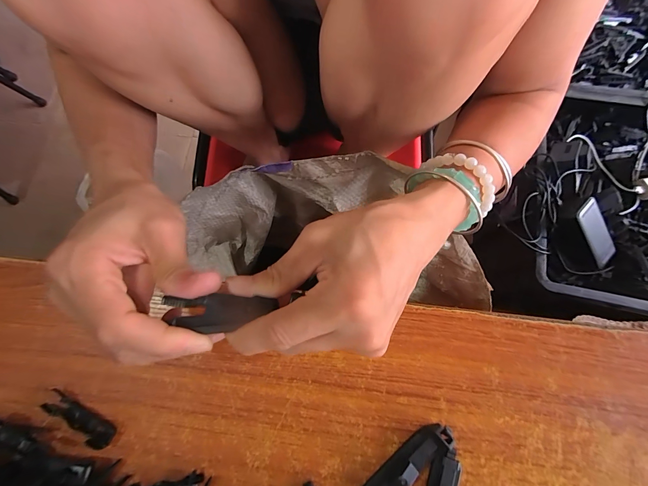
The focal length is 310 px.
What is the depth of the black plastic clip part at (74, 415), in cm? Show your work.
Endpoints: (51, 390), (116, 434)
Physical span ≈ 5.5 cm
Apparent span = √((116 − 51)² + (434 − 390)²) = 78 px
Depth = focal length × physical span / apparent span = 310 × 5.5 / 78 = 21.9 cm
